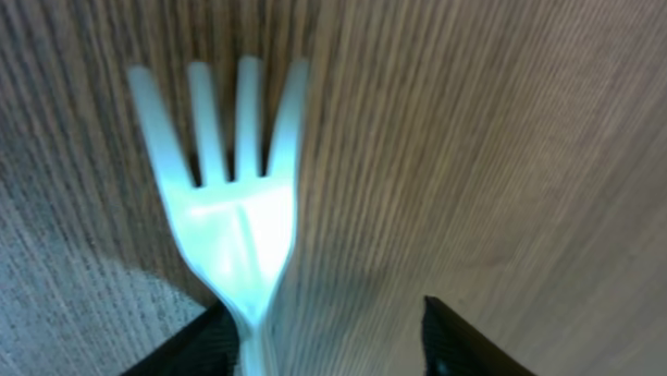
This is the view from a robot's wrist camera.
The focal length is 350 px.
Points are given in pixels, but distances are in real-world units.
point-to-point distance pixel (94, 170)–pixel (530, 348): 24.3 centimeters
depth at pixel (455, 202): 10.7 centimeters
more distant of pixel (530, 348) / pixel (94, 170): pixel (530, 348)
